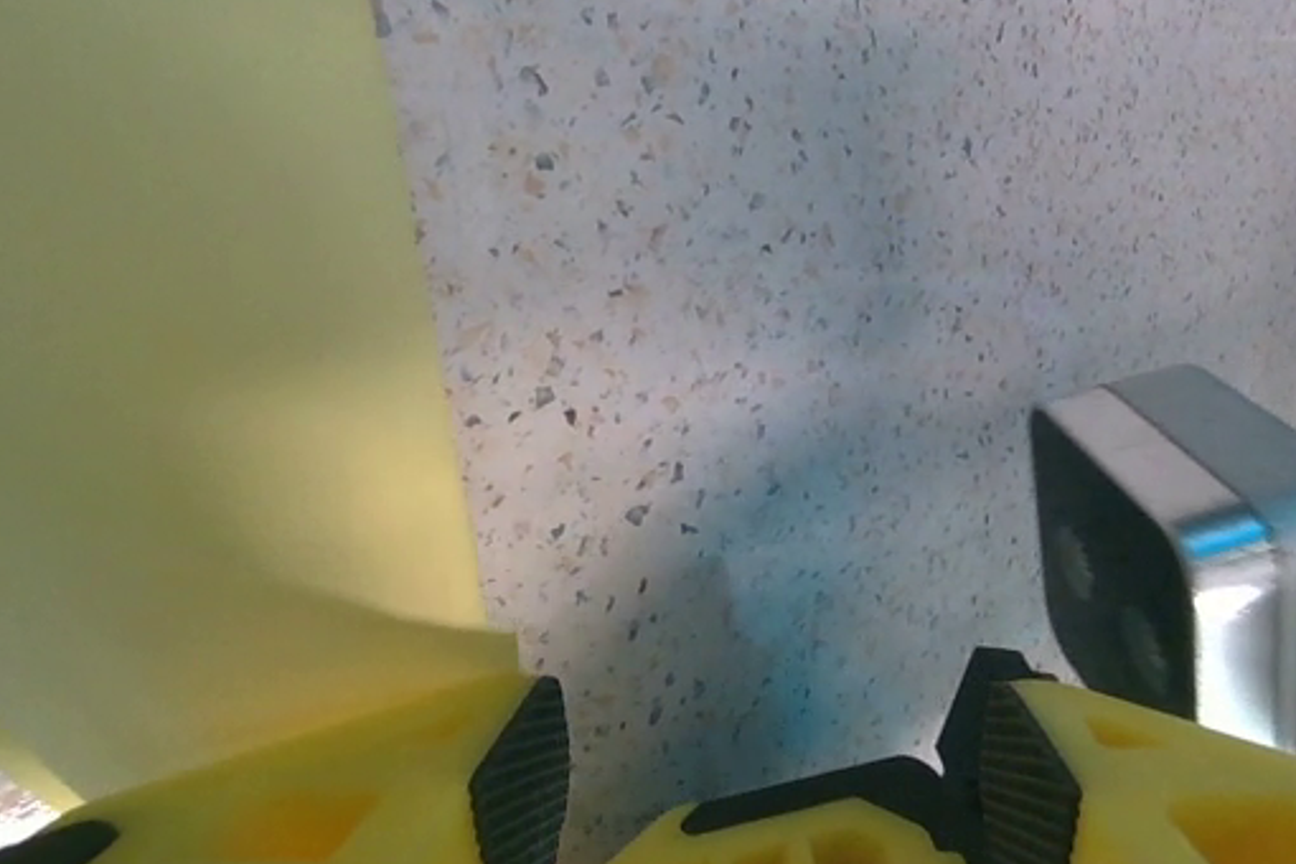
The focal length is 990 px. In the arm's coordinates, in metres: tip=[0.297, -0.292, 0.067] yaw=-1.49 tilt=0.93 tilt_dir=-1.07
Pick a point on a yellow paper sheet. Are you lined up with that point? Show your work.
Yellow paper sheet: pixel (212, 542)
Where the gripper would land if it went straight down: (452, 588)
Offset right in the image ≈ -0.029 m
Offset up in the image ≈ 0.013 m
Image right, in the arm's axes = (cos(yaw), sin(yaw)) = (cos(-1.49), sin(-1.49)) = (0.081, -0.997)
Image up, in the arm's axes = (-sin(yaw), cos(yaw)) = (0.997, 0.081)
Move = offset right * image right + offset up * image up = -0.029 * (0.081, -0.997) + 0.013 * (0.997, 0.081) = (0.011, 0.030) m
Goal = tip + move = (0.297, -0.292) + (0.011, 0.030) = (0.308, -0.262) m
Length of the move = sqrt(0.011^2 + 0.030^2) = 0.032 m
Lined up (within 0.02 m)? 0.032 >= 0.02, so no
